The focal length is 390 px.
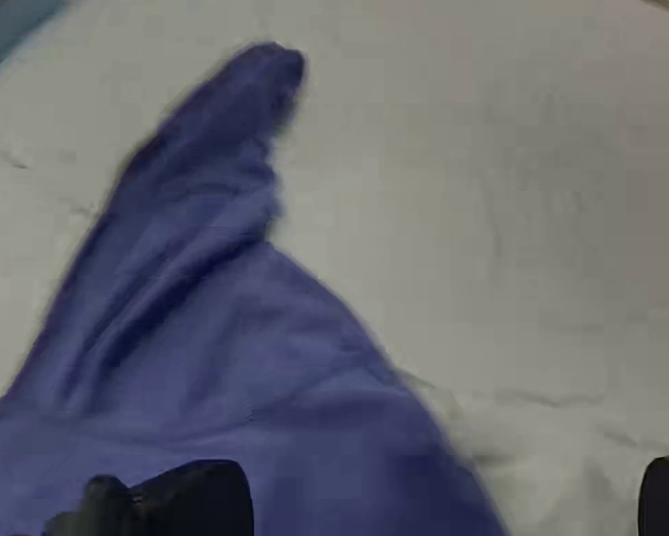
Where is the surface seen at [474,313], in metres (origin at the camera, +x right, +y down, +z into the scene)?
(0.062, 0.021, 0.166)

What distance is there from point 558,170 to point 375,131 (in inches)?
4.65

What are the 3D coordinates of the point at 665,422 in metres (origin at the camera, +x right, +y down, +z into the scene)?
(0.142, 0.071, 0.119)

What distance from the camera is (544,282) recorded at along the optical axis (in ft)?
0.550

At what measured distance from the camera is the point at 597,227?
179 millimetres

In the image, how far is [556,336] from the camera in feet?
0.502

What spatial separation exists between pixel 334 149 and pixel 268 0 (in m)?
0.312

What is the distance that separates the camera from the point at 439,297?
0.173 meters

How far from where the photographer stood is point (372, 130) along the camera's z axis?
0.240 m

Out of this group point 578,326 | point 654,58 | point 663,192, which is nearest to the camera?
point 578,326

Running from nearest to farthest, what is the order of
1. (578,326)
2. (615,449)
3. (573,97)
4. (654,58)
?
1. (615,449)
2. (578,326)
3. (573,97)
4. (654,58)

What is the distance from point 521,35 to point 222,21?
319 millimetres

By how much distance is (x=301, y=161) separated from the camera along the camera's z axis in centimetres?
23.7

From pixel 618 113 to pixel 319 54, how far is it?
9.94 inches

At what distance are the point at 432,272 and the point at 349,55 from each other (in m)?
0.218

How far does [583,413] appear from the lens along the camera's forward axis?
13.3cm

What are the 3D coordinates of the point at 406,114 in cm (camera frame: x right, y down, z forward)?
(4.4, -10.3, 24.6)

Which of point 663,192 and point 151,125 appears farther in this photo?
point 151,125

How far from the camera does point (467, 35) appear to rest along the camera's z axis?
31.1 cm

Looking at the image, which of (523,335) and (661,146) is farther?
(661,146)

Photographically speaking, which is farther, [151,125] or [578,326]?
[151,125]

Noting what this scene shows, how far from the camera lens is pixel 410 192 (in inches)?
8.20

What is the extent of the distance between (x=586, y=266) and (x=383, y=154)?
0.437 feet
